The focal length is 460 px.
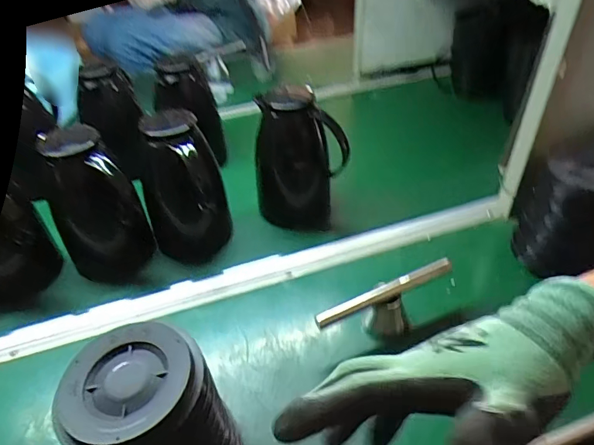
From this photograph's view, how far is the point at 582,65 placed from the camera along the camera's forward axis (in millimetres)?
669

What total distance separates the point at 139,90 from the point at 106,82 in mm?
580

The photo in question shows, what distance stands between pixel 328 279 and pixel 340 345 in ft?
0.438

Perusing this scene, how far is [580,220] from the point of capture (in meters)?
0.628

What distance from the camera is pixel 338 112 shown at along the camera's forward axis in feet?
4.068

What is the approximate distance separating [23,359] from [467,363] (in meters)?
0.584

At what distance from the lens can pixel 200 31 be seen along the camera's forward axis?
1420 mm

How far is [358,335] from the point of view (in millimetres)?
612

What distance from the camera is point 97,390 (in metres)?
0.379

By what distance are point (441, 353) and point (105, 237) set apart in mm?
559

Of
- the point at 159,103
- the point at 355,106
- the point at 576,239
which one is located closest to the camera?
the point at 576,239

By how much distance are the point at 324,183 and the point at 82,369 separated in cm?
53.4

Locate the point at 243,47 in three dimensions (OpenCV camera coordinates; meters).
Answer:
(-0.162, -0.532, 1.386)

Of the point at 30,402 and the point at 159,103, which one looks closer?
the point at 30,402

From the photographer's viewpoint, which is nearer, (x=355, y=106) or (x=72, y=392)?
(x=72, y=392)

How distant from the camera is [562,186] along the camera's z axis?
2.078ft

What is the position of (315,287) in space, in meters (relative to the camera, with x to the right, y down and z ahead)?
(0.029, 0.100, 0.708)

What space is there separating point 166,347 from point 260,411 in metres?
0.196

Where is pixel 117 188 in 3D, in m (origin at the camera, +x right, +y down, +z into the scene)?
(-0.248, -0.047, 0.631)

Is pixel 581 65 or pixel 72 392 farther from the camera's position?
pixel 581 65

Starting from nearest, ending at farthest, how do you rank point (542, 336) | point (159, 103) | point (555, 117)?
1. point (542, 336)
2. point (555, 117)
3. point (159, 103)

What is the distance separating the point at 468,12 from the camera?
3.364 feet

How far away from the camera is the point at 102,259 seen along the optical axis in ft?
2.321
